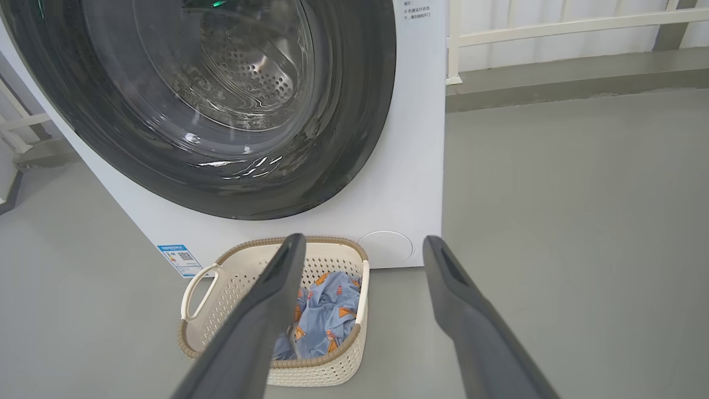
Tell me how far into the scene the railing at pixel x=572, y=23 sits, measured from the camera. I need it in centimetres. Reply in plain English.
The distance from the camera to the railing at pixel x=572, y=23 is 101.2cm.

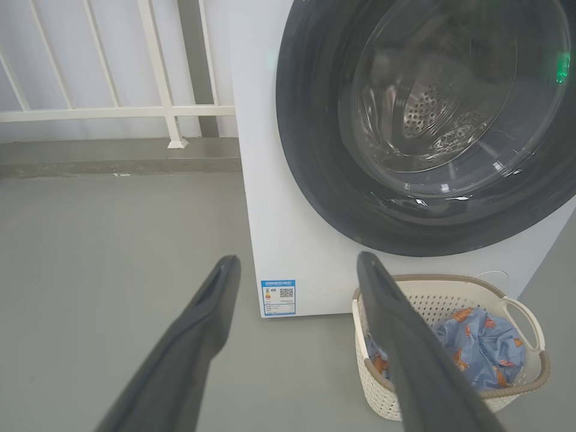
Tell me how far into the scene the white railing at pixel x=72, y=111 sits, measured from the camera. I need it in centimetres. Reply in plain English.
The distance from the camera to the white railing at pixel x=72, y=111 is 111.2cm.

